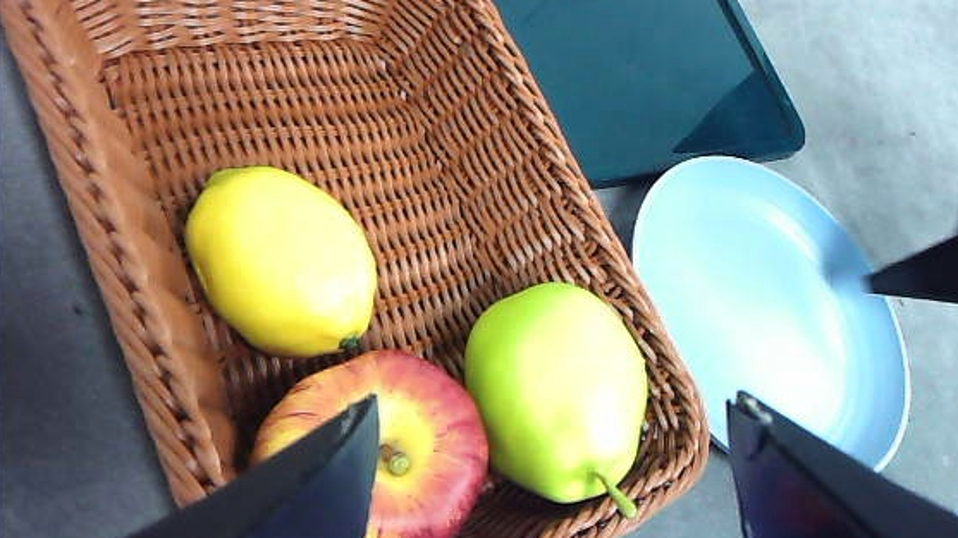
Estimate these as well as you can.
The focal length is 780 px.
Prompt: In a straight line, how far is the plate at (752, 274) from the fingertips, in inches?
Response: 14.2 inches

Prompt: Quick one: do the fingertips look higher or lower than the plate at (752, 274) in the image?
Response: Lower

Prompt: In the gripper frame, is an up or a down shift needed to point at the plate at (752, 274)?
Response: Down

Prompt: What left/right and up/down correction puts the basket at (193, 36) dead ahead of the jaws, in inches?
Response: Left: 6.3 inches / up: 1.7 inches

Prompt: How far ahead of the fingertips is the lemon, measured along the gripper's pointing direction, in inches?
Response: 5.5 inches

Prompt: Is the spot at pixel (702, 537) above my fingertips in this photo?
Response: No

